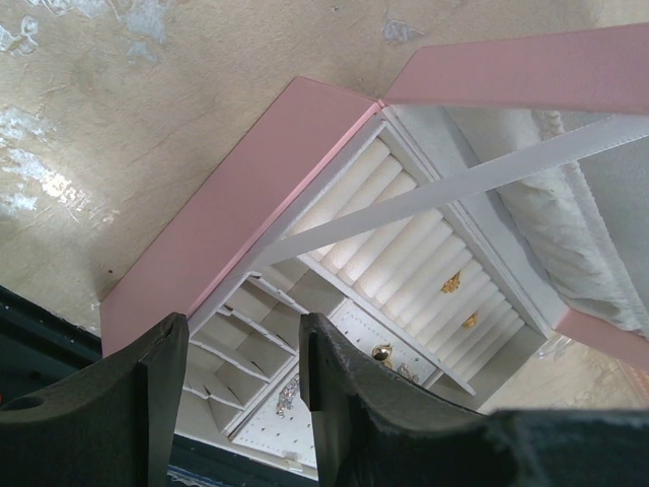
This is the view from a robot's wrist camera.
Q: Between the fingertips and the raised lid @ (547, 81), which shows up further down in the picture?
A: The fingertips.
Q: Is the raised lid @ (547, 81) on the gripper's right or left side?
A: Right.
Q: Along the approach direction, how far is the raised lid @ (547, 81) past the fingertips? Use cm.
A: 3.2 centimetres.
